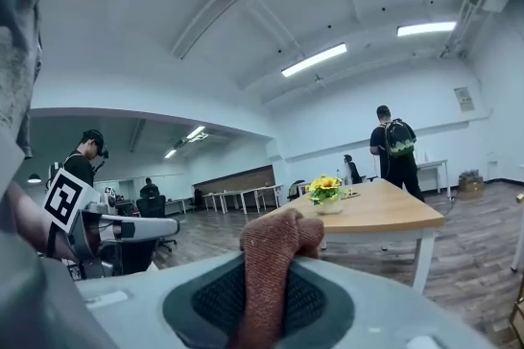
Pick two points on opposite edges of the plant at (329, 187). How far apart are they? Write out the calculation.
Actual span ~ 13.8 cm
Opposite edges: (312, 192), (341, 184)
Span in pixels = sqrt((341 - 312)**2 + (192 - 184)**2) = 30 px
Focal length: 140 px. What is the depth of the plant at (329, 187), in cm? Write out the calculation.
Distance = focal length * actual span / span in pixels = 140 * 13.8 / 30 = 64.4 cm
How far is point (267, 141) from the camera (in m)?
4.234
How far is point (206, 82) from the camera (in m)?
2.405
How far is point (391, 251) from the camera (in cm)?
112.1
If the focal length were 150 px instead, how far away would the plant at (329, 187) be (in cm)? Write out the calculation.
Distance = focal length * actual span / span in pixels = 150 * 13.8 / 30 = 69.0 cm
